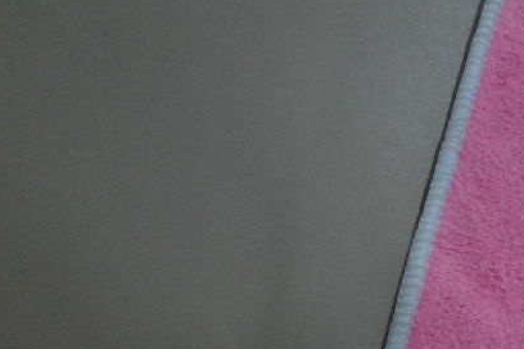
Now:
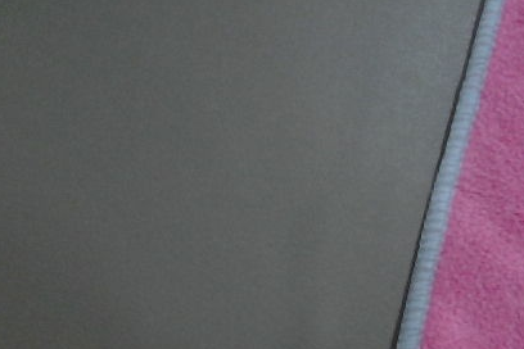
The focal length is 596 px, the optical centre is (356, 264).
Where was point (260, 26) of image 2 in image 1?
[248, 91]
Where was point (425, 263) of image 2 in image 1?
[402, 317]
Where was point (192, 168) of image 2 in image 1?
[180, 228]
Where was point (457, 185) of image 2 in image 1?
[435, 242]
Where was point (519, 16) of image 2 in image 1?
[497, 79]
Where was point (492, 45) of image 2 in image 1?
[471, 107]
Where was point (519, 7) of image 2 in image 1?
[498, 70]
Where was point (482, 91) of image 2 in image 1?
[460, 152]
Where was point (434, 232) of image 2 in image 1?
[412, 288]
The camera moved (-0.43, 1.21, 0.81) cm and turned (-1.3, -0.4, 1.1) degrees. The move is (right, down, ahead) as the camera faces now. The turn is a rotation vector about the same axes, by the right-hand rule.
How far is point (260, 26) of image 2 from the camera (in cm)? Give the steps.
Same point in image 1: (248, 91)
Lens distortion: small
With the camera's turn undone = (248, 91) rotated by (1.3, 0.4, -1.1) degrees = (248, 79)
Disparity in y = 79 − 26 = 53 px
Pixels from centre = 79 − 264 = -185 px
Depth = (focal length × move down − pixels from centre × move ahead) ÷ disparity = (596 × 1.21 − (-185) × 0.81) ÷ 53 = (721.16 − (-149.85)) ÷ 53 = 871.01 ÷ 53 = 16.4 cm
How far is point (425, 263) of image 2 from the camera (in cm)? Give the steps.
Same point in image 1: (402, 317)
Lens distortion: small
With the camera's turn undone = (402, 317) rotated by (1.3, 0.4, -1.1) degrees = (407, 302)
Disparity in y = 302 − 263 = 39 px
Pixels from centre = 302 − 264 = 38 px
Depth = (focal length × move down − pixels from centre × move ahead) ÷ disparity = (596 × 1.21 − 38 × 0.81) ÷ 39 = (721.16 − 30.78) ÷ 39 = 690.38 ÷ 39 = 17.7 cm
